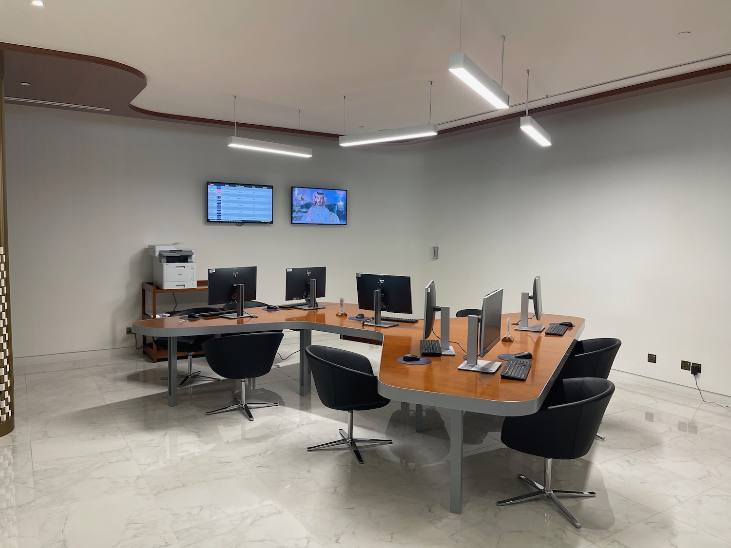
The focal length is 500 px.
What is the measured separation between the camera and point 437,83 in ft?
16.4

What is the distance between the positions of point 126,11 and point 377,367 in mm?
4362

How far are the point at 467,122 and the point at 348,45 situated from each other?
321cm

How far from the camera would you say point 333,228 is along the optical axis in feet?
26.7

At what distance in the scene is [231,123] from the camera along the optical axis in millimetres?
6855

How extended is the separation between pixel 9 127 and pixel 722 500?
7520 mm

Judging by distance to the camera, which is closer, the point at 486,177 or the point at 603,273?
the point at 603,273

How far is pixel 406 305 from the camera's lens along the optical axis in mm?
4609

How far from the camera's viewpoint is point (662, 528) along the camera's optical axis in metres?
2.79

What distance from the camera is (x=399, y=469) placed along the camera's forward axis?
3459 mm

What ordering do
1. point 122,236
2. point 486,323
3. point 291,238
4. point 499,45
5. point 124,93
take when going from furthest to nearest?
point 291,238 > point 122,236 > point 124,93 > point 499,45 > point 486,323

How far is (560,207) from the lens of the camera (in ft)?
21.1

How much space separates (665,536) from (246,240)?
608 centimetres

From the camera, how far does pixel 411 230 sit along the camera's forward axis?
8594mm

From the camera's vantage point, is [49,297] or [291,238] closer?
[49,297]

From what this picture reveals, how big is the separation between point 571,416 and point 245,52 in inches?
146

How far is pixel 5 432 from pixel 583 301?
6.08 m

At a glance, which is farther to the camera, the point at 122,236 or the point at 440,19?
the point at 122,236

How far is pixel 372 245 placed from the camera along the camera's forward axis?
8.48 metres

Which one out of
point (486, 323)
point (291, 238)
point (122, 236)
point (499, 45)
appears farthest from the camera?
point (291, 238)

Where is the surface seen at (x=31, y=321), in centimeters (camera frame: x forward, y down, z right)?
(597, 58, -402)

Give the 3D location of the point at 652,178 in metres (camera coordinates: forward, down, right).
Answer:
(5.50, -1.06, 3.19)

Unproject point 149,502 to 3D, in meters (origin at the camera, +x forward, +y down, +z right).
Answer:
(2.99, 1.38, -1.31)
